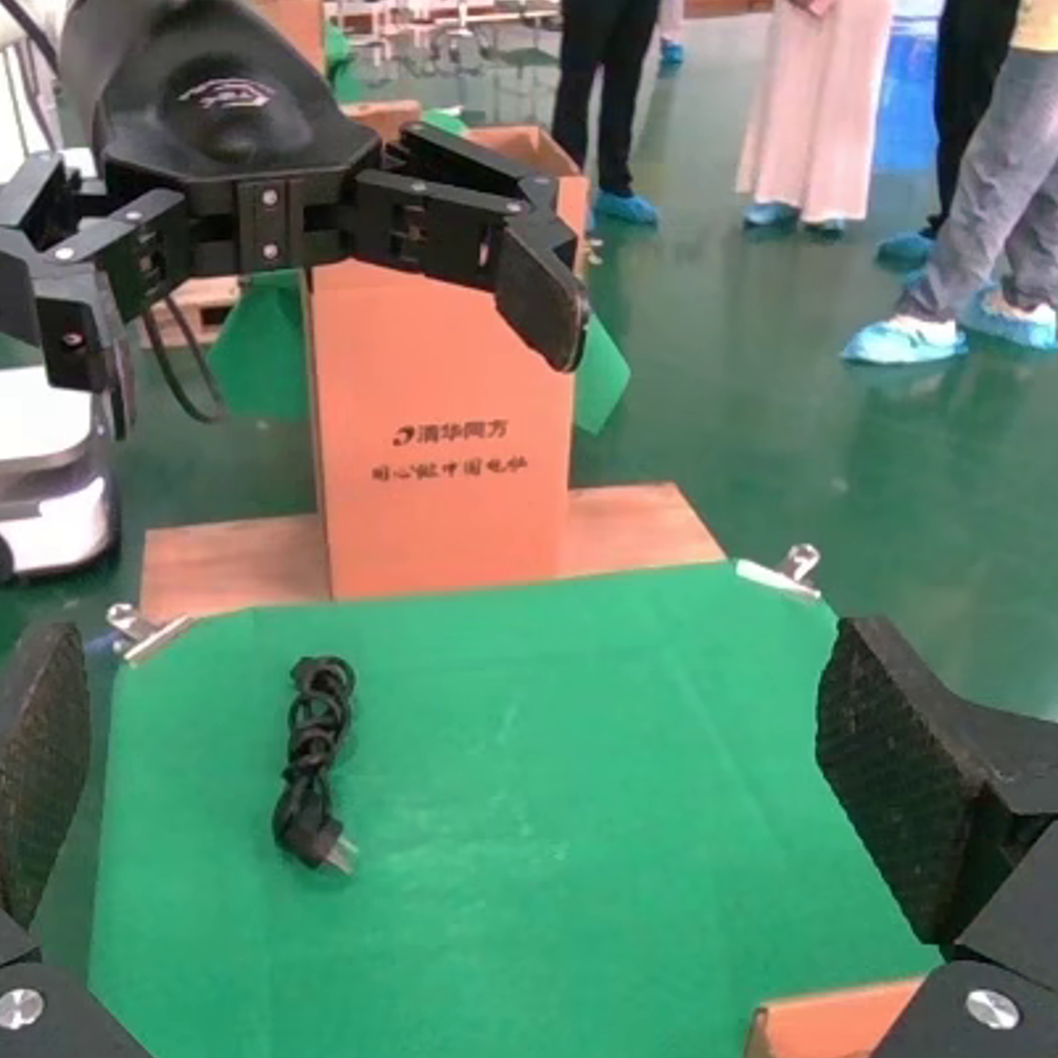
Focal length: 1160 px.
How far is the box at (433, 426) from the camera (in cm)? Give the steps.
Real size: about 27.8 cm
Endpoints: (317, 433), (569, 418)
Apparent size = sqrt((569 - 317)^2 + (433 - 418)^2) = 252 px
Depth = focal length * real size / apparent size = 1160 * 27.8 / 252 = 128.0 cm
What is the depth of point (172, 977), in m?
0.683
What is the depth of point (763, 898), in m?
0.715
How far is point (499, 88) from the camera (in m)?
3.585
